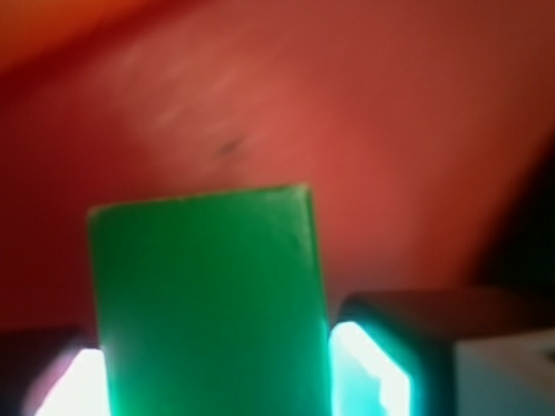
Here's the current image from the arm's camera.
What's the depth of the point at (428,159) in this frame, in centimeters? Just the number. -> 9.7
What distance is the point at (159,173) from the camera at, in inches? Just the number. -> 3.0
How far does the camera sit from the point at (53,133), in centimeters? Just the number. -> 6.9
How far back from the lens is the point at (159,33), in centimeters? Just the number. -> 7.2
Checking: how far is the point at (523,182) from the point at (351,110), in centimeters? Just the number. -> 5.1
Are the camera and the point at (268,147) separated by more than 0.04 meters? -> yes
